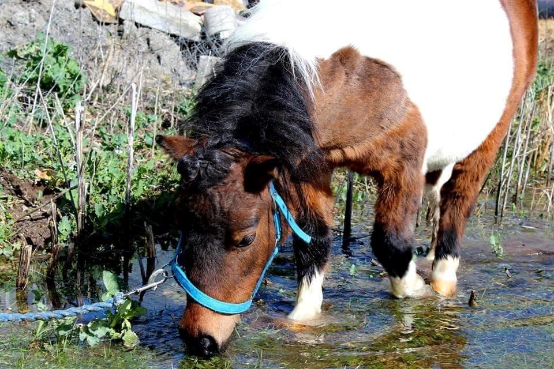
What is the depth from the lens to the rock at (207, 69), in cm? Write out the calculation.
Opposite edges: (213, 55), (197, 85)
Physical span across the line of sight ≈ 38.9 cm
Span in the image = √((213 - 197)² + (85 - 55)²) = 34 px
Focal length ≈ 670 px
Distance from the camera = focal length × physical span / span in the image = 670 × 38.9 / 34 = 766.6 cm
